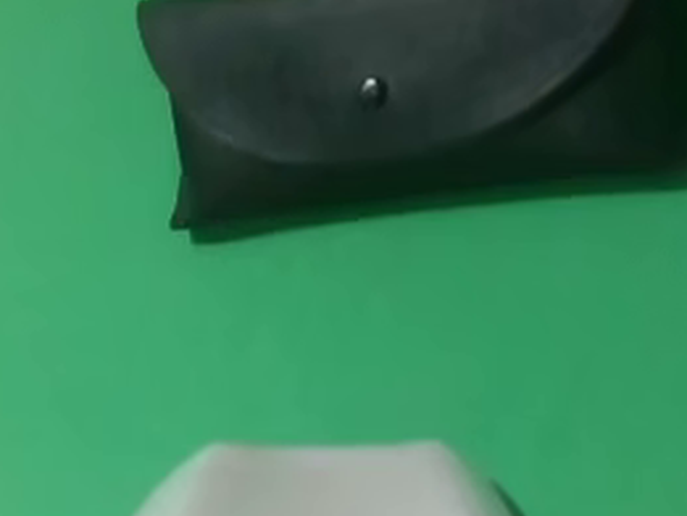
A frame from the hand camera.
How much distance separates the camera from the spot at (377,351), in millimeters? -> 470 mm
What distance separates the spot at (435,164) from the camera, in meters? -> 0.47 m
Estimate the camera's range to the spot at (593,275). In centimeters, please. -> 45 cm
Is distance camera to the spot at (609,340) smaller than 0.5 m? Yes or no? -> yes
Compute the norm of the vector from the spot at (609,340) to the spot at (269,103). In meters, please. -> 0.13 m
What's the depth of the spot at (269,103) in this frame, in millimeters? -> 487 mm
